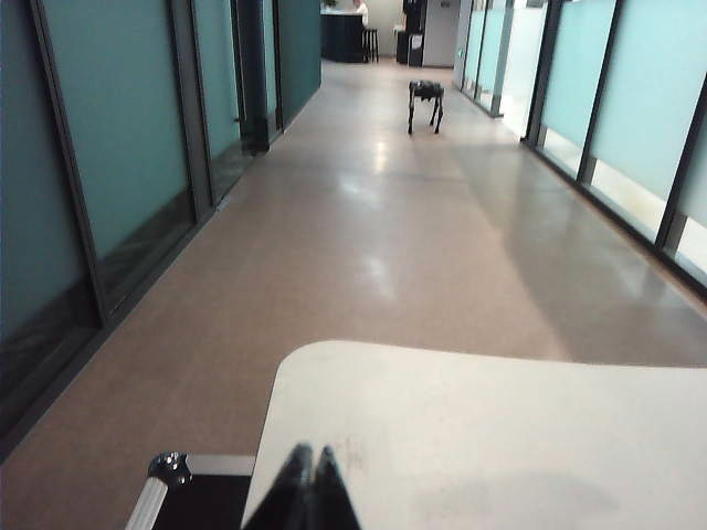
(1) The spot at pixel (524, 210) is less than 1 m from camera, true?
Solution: No.
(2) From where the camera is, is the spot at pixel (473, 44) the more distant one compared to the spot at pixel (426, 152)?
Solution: Yes.
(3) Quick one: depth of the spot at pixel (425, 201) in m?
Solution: 3.3
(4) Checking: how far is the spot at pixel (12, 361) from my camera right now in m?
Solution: 1.3
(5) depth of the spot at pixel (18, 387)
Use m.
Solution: 1.3
